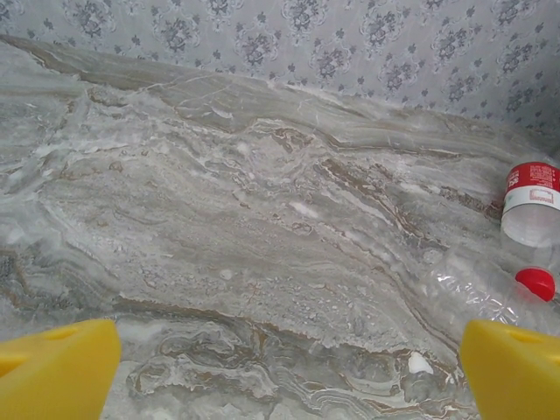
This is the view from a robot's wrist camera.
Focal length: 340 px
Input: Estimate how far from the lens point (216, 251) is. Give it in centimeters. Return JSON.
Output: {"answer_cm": 31.4}
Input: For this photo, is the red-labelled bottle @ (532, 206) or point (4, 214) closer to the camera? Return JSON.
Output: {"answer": "point (4, 214)"}
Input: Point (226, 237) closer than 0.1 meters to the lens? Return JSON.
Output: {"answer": false}
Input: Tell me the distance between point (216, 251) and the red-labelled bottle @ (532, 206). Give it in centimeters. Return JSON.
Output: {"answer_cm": 34.2}
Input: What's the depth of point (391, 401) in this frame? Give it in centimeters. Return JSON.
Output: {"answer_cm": 26.1}
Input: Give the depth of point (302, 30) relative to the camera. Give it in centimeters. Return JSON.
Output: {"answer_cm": 49.3}
